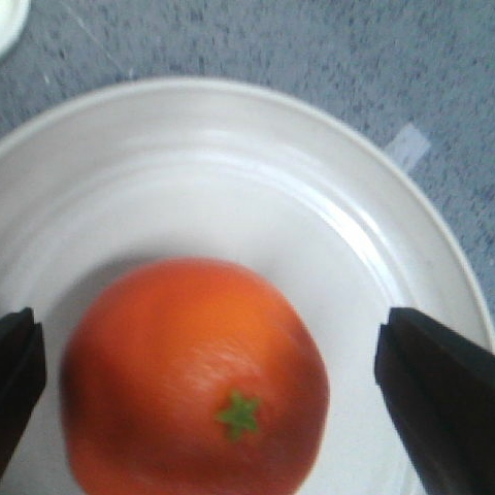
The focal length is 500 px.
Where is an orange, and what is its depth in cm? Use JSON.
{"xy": [195, 394], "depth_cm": 11.1}
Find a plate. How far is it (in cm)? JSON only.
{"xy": [135, 174], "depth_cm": 17.5}
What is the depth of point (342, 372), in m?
0.19
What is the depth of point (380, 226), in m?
0.20
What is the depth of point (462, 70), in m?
0.26
